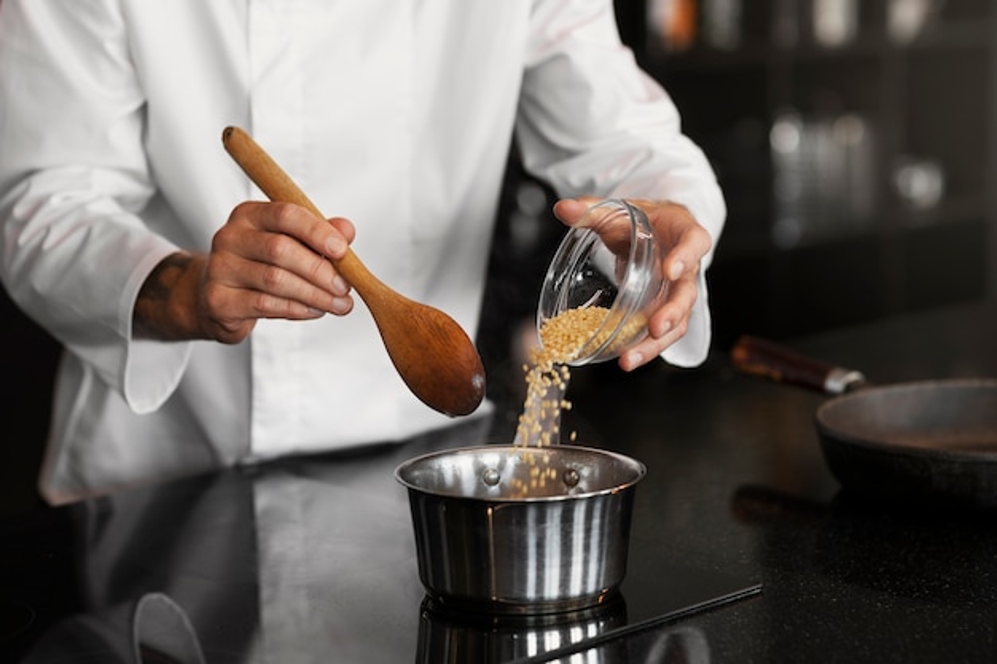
Query: Estimate the stainless steel saucepan's real width, not how big it looks in the image. (in m) Number only.
Result: 0.14
Query: What is the longest measurement of the wooden spoon at (394, 312) in m? Number only.
Result: 0.26
Query: How far does the wooden spoon handle at (293, 195) extend at its longest in m? Number only.
Result: 0.16
